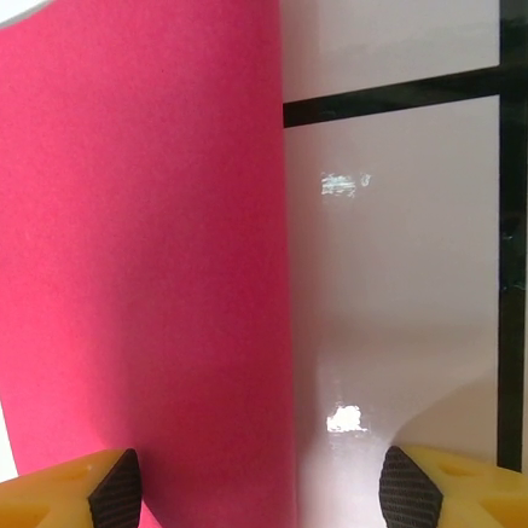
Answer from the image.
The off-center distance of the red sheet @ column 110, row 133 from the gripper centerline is 1.1 in left.
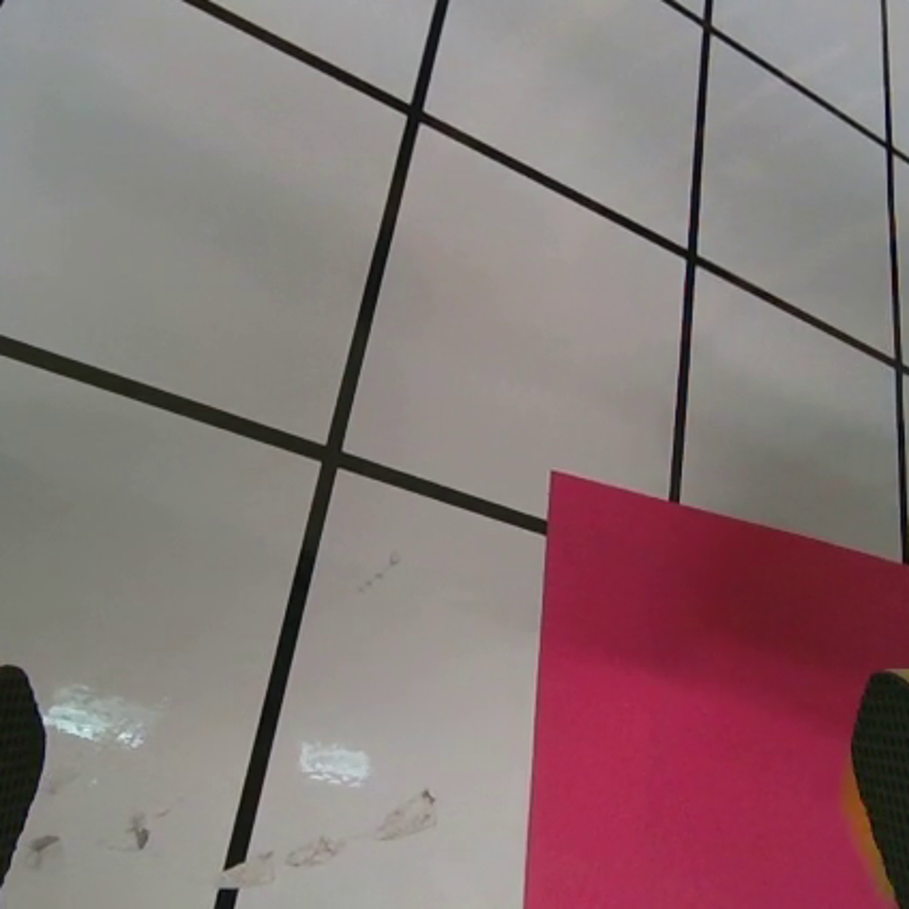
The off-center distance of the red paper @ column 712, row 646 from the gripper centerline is 2.9 in right.
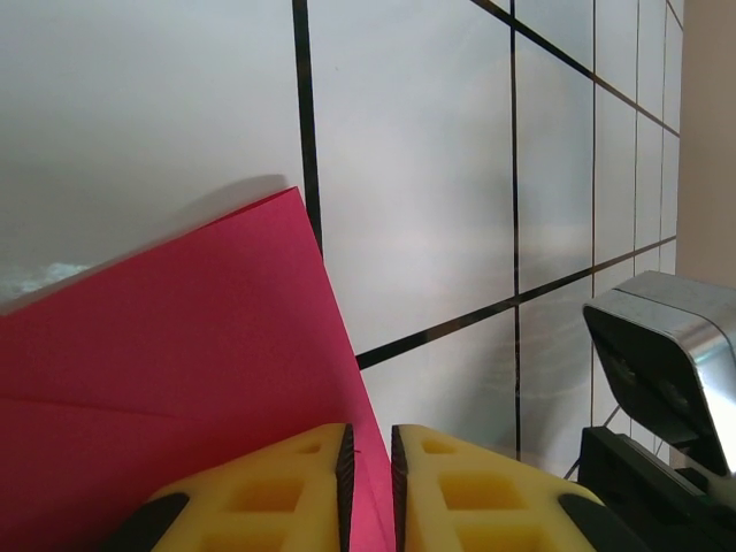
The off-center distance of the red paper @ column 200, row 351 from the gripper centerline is 1.1 in left.
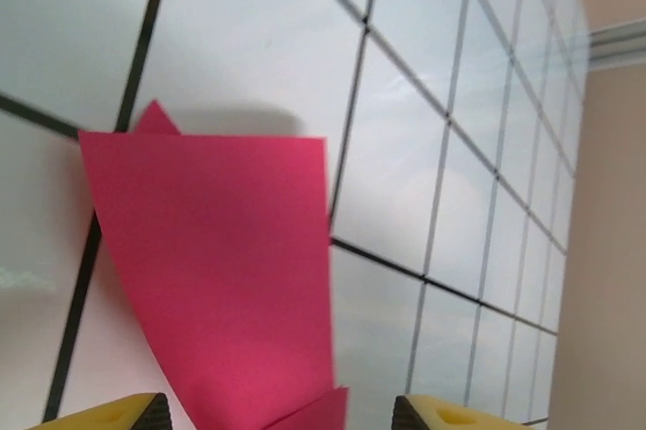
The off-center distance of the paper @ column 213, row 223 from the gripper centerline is 0.8 in left.
